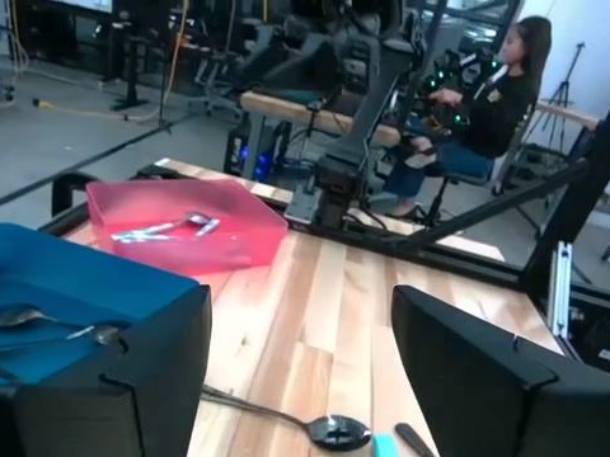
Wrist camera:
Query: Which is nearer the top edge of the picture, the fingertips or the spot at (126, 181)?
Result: the spot at (126, 181)
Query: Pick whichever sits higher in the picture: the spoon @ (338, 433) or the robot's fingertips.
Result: the robot's fingertips
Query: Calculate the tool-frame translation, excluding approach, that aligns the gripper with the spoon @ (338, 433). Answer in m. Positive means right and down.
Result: (0.055, 0.238)
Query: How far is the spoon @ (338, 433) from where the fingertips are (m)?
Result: 0.307
